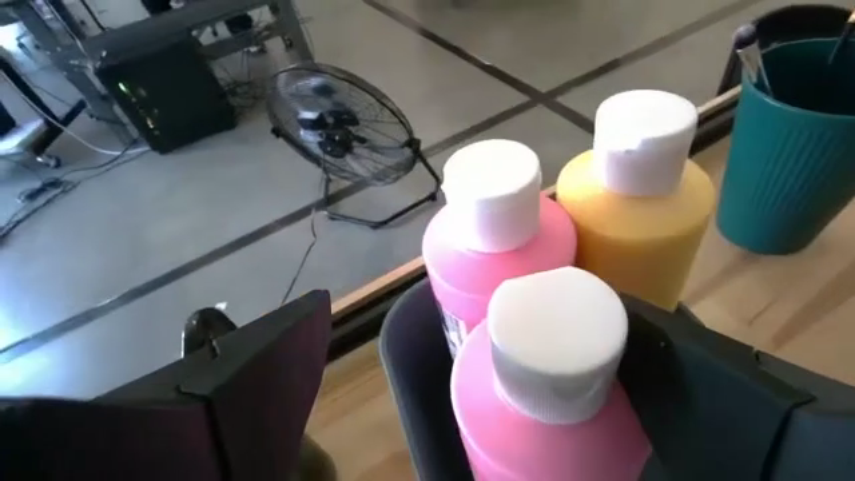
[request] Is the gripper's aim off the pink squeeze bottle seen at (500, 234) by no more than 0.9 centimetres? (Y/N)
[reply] N.
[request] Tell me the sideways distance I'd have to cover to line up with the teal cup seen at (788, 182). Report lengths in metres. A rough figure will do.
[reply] I'd say 0.18 metres right.
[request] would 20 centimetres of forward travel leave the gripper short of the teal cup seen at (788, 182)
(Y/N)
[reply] N.
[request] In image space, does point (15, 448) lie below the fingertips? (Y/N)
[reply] Y.
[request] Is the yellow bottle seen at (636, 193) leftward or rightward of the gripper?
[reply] The answer is right.
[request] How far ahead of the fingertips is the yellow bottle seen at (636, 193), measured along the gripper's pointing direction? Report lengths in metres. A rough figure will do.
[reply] Estimated 0.03 metres.
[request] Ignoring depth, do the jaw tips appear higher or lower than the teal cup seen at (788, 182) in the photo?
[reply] The jaw tips are lower in the photo.
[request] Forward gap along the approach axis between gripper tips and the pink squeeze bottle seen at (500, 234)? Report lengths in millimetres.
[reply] 15 millimetres from the fingertips.
